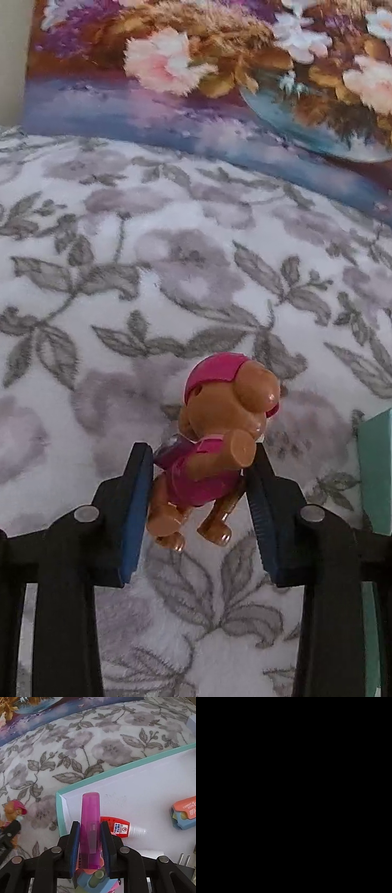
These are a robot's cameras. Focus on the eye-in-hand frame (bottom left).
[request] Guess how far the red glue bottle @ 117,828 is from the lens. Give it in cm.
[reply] 15.9 centimeters
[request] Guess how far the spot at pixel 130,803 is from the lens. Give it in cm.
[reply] 18.8 centimeters
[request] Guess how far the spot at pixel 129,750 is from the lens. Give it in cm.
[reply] 22.7 centimeters
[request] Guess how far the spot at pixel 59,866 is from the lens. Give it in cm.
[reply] 6.9 centimeters
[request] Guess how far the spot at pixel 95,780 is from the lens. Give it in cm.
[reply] 19.1 centimeters
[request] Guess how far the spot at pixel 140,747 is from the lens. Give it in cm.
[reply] 22.6 centimeters
